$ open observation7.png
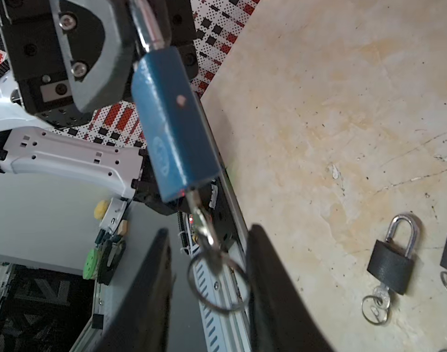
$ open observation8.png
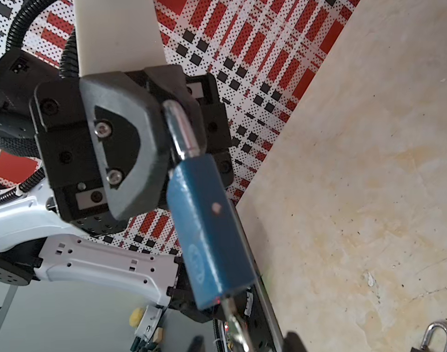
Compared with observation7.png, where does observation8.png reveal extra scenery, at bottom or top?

Top.

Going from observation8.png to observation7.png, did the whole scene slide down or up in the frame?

Up.

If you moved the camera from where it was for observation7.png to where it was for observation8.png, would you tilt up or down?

Up.

